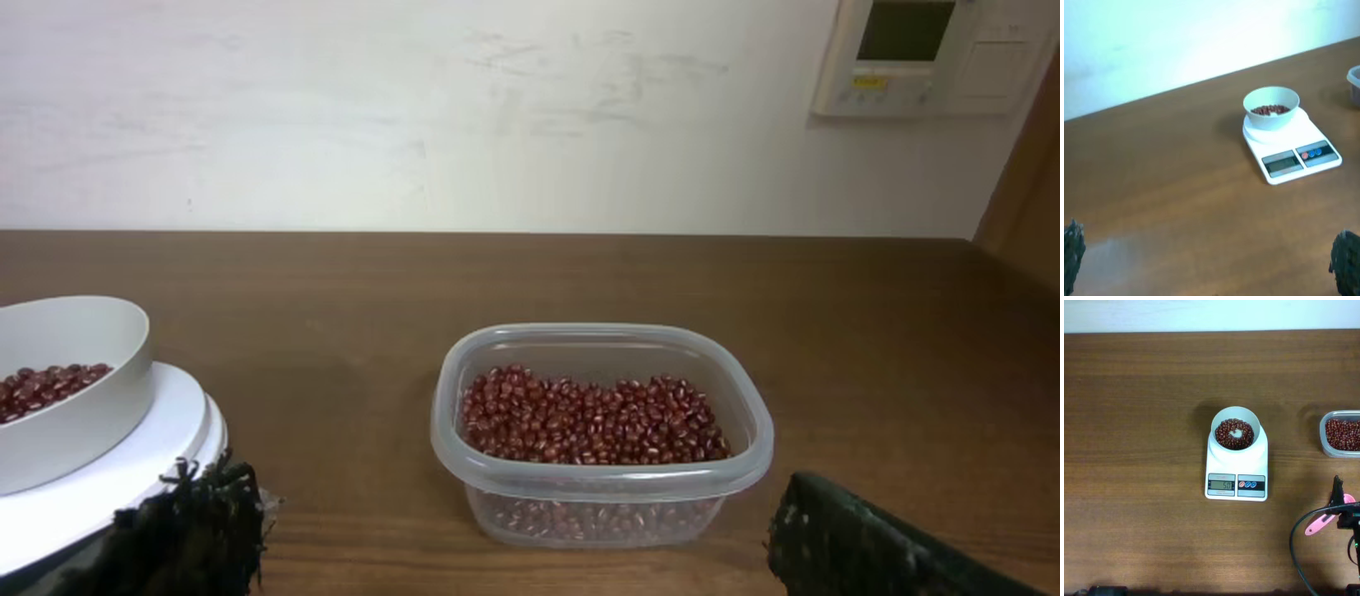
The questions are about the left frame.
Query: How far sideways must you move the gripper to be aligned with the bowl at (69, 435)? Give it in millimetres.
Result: 209 mm left
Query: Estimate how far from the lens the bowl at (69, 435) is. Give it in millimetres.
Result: 243 mm
